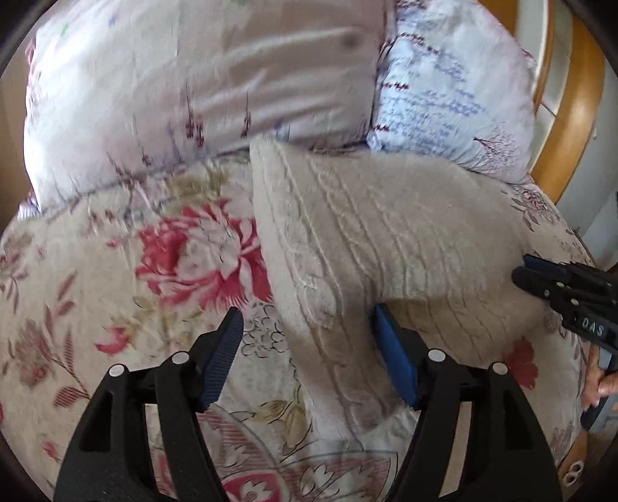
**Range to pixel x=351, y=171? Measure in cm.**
about 15.5cm

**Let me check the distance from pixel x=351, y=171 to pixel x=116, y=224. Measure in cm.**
about 22.1cm

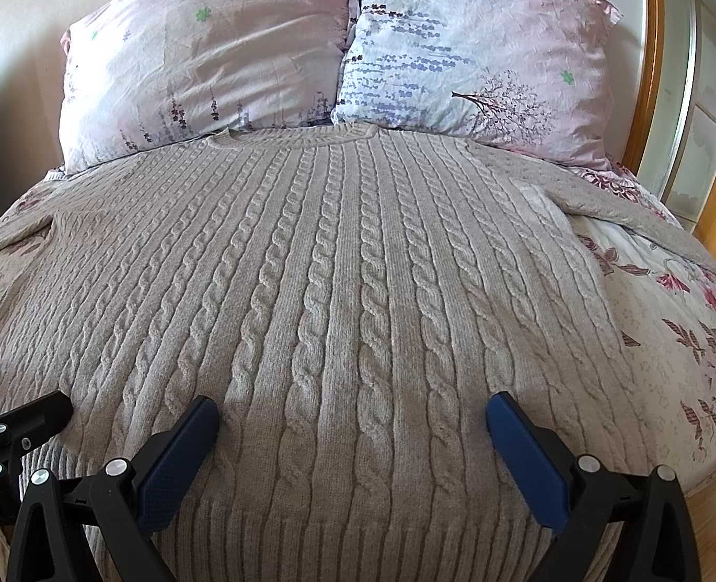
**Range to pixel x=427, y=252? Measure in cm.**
about 17.7cm

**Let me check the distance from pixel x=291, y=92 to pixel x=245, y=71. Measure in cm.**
about 7.3cm

